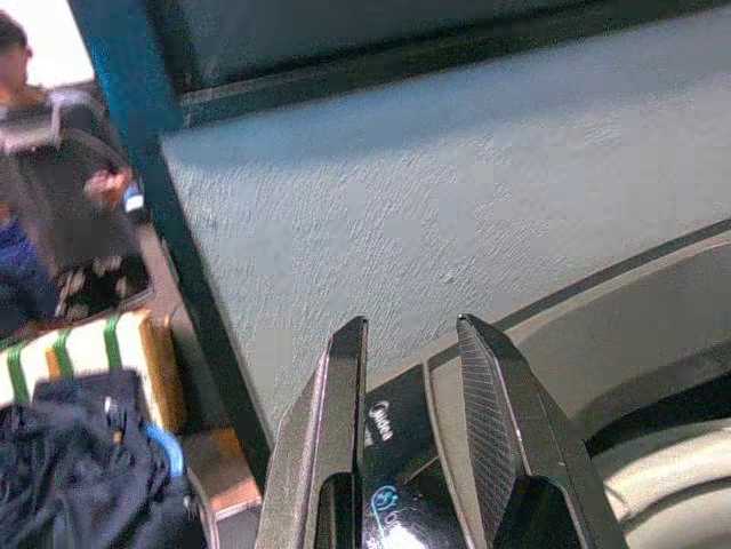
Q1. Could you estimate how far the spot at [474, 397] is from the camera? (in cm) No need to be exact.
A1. I'd estimate 9 cm.

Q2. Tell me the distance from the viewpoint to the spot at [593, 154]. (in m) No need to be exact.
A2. Around 0.44 m.

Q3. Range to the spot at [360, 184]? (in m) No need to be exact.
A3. Roughly 0.39 m from the viewpoint.

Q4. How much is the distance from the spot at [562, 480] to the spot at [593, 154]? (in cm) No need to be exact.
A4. Around 44 cm.

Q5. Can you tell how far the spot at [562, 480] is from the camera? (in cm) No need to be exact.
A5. The spot at [562, 480] sits about 7 cm away.

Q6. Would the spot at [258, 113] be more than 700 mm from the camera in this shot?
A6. No.

